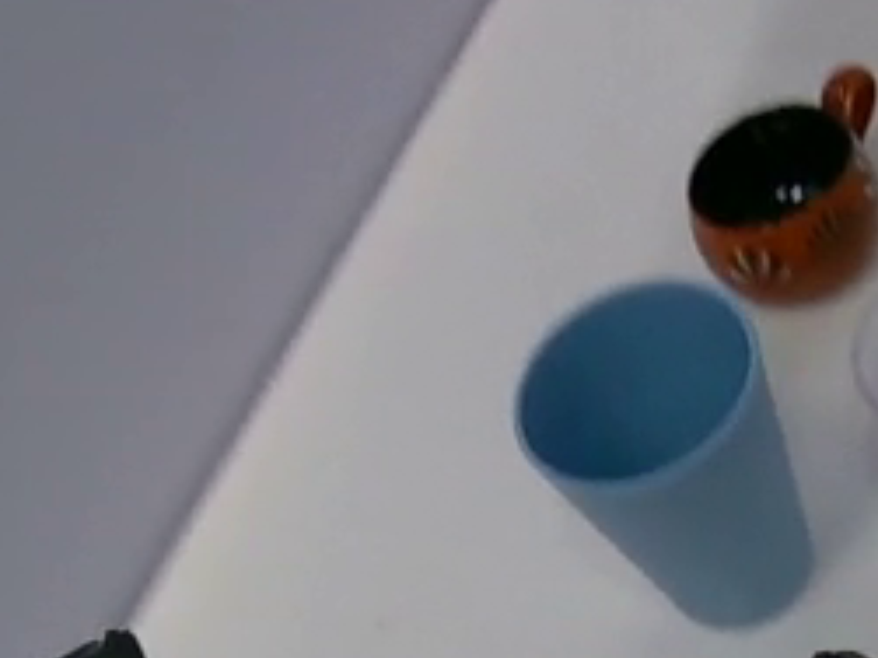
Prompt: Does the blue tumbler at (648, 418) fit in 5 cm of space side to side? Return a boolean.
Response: false

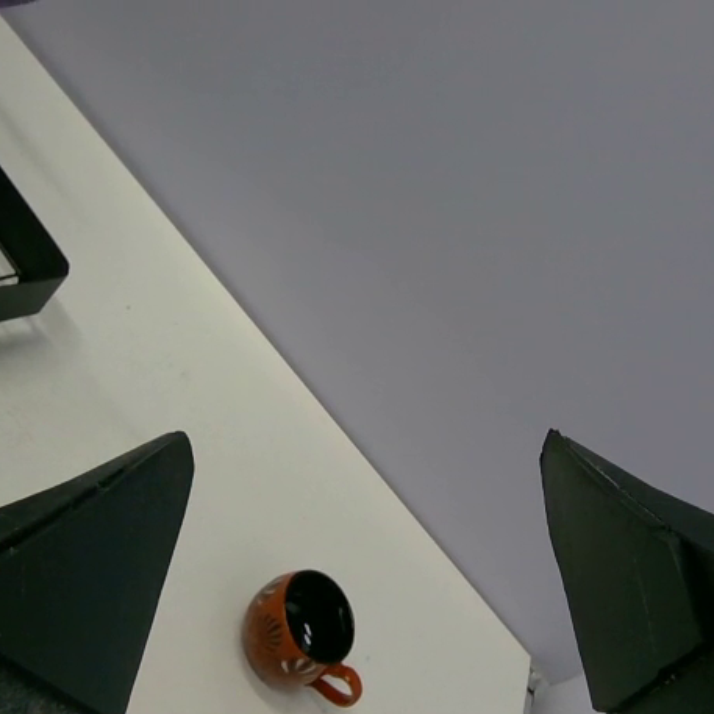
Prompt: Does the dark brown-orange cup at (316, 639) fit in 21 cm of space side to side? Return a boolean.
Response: true

